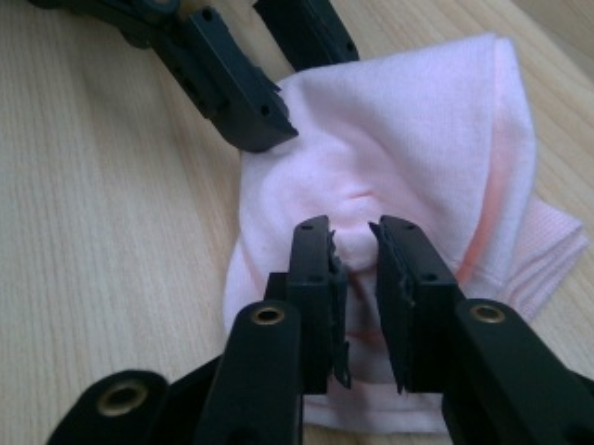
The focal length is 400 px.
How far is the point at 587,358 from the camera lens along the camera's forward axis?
0.106 meters

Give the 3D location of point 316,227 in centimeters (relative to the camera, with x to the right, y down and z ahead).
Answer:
(0.5, 0.1, 9.1)

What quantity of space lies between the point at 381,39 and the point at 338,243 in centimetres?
10.9

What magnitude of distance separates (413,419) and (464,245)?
0.134 ft

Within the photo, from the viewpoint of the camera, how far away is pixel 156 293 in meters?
0.119

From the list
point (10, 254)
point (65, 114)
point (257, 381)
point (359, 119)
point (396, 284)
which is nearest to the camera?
point (257, 381)

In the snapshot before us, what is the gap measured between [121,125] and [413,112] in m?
0.107

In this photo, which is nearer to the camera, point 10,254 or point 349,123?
point 349,123

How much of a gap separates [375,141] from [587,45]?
130mm

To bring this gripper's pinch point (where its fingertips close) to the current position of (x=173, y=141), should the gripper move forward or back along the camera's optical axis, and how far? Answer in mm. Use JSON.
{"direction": "forward", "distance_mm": 33}

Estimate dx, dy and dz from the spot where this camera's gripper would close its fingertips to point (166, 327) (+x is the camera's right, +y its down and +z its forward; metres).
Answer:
(-0.052, 0.023, 0.003)

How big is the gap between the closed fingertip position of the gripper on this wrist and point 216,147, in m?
0.062

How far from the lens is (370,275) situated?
0.095 meters

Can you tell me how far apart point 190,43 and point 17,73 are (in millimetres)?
98

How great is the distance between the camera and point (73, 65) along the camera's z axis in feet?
0.533

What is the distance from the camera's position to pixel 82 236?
128 millimetres

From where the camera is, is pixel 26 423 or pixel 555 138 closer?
pixel 26 423

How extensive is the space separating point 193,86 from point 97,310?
0.069 m

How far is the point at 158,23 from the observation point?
10.3 cm

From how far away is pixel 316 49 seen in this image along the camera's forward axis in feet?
0.426

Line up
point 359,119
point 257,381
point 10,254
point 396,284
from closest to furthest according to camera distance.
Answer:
point 257,381 → point 396,284 → point 359,119 → point 10,254

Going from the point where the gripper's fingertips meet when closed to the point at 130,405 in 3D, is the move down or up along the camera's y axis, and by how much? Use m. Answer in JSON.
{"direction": "down", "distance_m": 0.017}

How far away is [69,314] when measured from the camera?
11.8 cm

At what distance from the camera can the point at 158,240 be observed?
0.417 ft

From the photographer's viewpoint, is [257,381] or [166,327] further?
[166,327]

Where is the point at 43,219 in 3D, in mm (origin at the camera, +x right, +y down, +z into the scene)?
(-80, -1, 132)

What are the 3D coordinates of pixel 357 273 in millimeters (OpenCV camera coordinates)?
(14, 12, 95)
